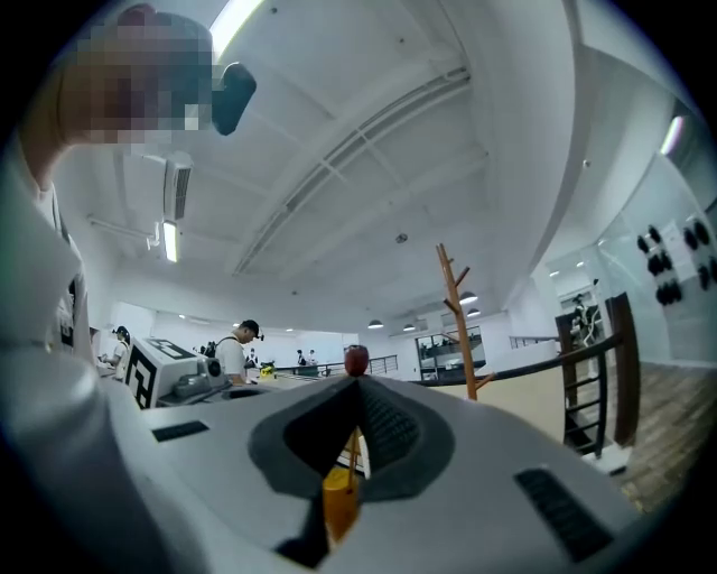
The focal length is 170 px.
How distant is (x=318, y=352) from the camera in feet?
21.69

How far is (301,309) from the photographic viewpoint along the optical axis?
502.9 centimetres

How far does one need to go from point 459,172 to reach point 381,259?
2.72 meters

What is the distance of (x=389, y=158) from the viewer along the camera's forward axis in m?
1.99

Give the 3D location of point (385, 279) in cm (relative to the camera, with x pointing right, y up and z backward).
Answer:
(89.6, 27.3, -540.1)

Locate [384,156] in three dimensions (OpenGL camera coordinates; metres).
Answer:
(0.361, 1.788, -1.939)

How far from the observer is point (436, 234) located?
3.59 meters

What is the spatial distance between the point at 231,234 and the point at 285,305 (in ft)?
8.28

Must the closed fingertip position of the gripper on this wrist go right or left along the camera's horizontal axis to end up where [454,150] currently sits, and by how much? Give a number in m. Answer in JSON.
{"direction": "right", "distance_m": 1.388}

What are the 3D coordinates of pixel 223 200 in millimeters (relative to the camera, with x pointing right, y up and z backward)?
(-2127, 1392, -2073)

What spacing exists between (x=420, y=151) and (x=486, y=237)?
121.16 inches

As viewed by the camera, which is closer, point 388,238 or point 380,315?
point 388,238

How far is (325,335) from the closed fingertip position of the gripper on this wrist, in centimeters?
714.4

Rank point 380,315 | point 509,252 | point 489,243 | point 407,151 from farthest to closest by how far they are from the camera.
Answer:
point 380,315, point 489,243, point 509,252, point 407,151

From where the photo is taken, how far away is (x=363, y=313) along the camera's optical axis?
6.39 meters

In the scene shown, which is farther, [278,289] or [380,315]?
[380,315]

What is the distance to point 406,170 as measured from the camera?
220.2 centimetres

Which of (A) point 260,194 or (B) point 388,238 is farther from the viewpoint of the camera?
(B) point 388,238

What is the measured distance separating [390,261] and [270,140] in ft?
12.14

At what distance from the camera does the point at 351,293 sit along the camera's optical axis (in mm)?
6172

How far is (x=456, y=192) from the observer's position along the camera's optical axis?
2541mm

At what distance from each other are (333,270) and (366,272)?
985 mm

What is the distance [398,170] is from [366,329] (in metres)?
5.36

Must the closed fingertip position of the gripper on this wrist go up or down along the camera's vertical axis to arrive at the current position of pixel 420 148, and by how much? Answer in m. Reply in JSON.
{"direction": "up", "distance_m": 1.962}

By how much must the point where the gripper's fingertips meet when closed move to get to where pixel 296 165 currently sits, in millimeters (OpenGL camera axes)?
(-765, 1588, -1664)

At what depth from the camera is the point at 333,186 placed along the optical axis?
7.767ft

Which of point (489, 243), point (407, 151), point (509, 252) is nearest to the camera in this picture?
point (407, 151)
